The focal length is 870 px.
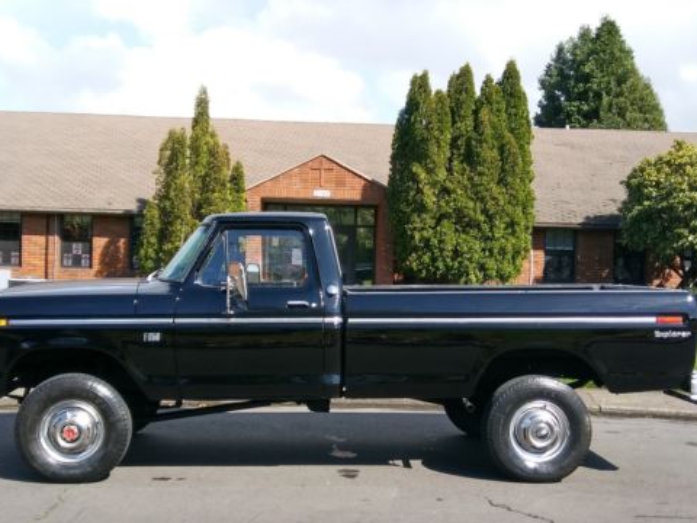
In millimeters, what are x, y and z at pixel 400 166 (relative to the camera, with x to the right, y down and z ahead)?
(1335, -2469, 22698)

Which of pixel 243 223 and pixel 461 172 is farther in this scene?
pixel 461 172

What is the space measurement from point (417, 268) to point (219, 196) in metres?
5.42

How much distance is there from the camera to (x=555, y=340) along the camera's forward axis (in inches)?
279

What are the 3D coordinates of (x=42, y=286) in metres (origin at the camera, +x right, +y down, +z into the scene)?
(-2.64, 0.22, 7.44)

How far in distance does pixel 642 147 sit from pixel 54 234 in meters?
19.5

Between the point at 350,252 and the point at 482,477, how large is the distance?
17547 mm

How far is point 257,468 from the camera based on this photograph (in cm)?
756

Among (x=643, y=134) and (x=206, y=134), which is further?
(x=643, y=134)

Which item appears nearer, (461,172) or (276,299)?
(276,299)

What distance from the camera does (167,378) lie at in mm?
6921

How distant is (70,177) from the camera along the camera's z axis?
25.8 meters

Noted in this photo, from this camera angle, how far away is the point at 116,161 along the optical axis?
88.7 ft

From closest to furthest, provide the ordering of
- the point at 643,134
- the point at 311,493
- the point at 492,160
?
the point at 311,493 → the point at 492,160 → the point at 643,134

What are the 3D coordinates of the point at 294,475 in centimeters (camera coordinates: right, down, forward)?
(-46, 180, 731)

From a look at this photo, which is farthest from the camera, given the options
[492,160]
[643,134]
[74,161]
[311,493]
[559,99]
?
[559,99]

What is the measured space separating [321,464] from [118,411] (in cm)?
191

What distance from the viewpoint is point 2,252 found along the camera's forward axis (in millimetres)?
25007

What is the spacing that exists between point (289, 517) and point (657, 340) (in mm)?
3267

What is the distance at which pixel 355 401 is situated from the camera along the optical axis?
34.8ft

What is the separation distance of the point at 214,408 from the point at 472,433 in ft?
8.84

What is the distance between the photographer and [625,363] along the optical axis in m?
7.15

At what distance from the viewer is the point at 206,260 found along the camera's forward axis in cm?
708
